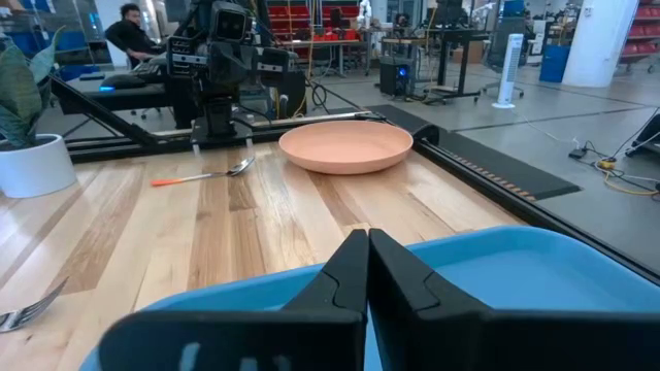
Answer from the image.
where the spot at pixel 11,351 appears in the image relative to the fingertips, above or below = below
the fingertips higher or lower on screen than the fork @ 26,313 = higher
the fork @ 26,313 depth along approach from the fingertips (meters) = 0.13
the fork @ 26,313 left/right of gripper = left
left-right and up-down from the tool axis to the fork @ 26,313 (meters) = left by 0.27 / down by 0.15
